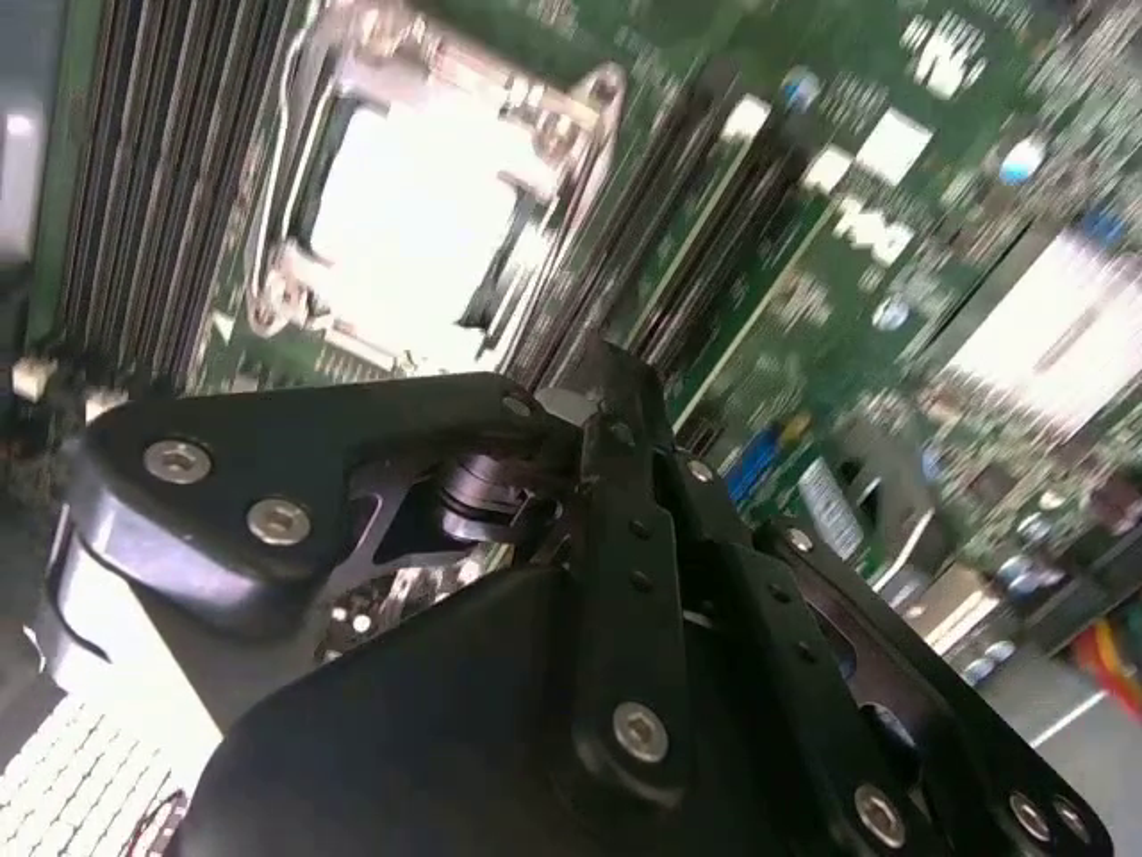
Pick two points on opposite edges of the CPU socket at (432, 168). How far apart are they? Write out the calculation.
Real span: about 8.4 cm
Edge pixels: (383, 362), (466, 39)
Span in the image = sqrt((466 - 383)^2 + (362 - 39)^2) = 333 px
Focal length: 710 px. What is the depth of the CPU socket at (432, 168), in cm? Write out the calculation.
Depth = focal length * real span / span in the image = 710 * 8.4 / 333 = 17.9 cm
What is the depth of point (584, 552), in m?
0.09
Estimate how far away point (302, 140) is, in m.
0.17
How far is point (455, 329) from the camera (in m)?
0.19
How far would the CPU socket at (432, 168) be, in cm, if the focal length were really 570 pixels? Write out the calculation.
Depth = focal length * real span / span in the image = 570 * 8.4 / 333 = 14.4 cm
